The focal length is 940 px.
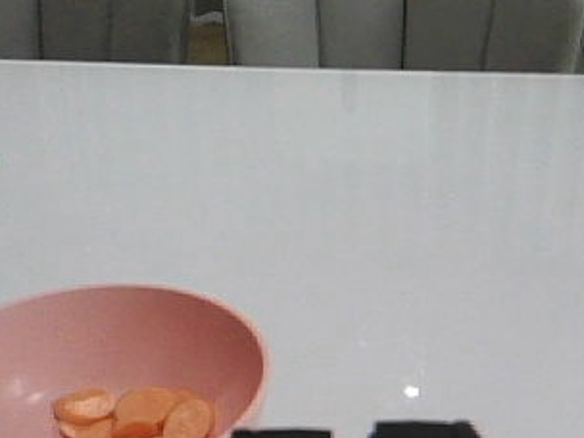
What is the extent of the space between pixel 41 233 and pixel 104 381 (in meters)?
0.206

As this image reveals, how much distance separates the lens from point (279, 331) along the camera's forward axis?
487mm

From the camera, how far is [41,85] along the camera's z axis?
34.09 inches

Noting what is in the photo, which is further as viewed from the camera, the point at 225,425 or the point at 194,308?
the point at 194,308

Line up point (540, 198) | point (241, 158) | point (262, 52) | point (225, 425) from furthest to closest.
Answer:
point (262, 52), point (241, 158), point (540, 198), point (225, 425)

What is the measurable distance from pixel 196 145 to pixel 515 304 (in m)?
0.310

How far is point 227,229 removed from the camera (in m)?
0.597

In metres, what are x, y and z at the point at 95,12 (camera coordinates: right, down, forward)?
(-0.273, -0.286, 1.337)

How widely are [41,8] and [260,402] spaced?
1140 millimetres

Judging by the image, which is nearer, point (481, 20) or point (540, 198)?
point (540, 198)

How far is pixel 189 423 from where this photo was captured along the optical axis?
1.266ft

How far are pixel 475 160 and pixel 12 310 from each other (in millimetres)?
395

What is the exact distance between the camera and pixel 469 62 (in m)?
1.267

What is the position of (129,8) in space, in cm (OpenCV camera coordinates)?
(-21.9, -28.4, 129.8)

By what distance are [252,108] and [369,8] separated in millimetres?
536

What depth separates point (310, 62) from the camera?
1.283 meters

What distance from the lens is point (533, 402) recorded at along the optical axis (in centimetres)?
43.0

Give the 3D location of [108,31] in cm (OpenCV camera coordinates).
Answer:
(-25.4, -26.0, 133.6)

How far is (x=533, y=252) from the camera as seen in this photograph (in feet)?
1.848

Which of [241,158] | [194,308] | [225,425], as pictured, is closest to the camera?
[225,425]

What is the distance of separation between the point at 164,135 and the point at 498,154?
0.260 metres

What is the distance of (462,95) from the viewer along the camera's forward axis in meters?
0.832

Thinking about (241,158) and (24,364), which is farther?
(241,158)
